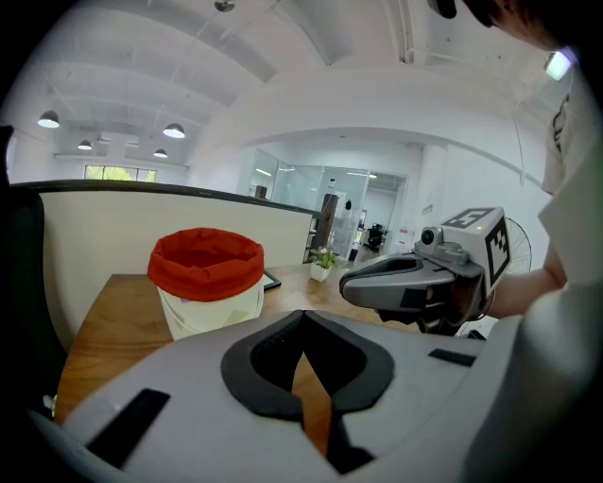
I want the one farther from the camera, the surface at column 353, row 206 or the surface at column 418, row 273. The surface at column 353, row 206
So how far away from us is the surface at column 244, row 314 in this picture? 0.20 m
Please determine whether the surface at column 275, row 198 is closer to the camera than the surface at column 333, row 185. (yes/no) No
